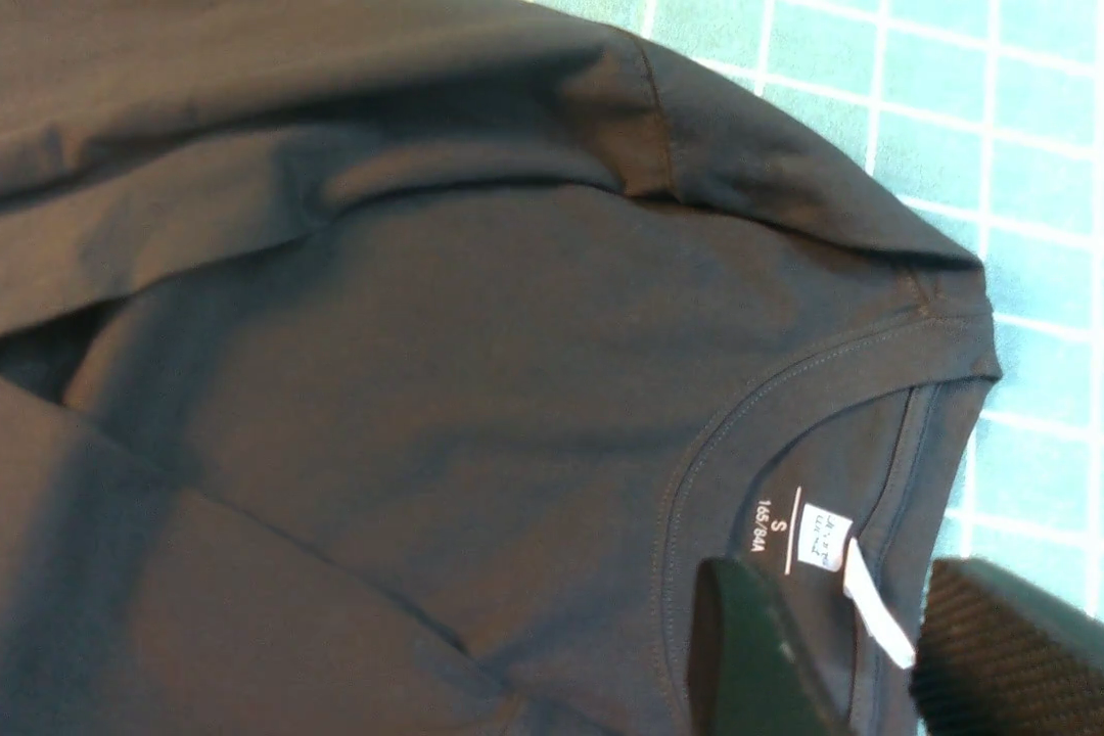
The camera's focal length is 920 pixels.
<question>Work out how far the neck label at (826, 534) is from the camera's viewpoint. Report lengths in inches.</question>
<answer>12.8 in</answer>
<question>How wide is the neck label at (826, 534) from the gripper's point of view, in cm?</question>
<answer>1.7 cm</answer>
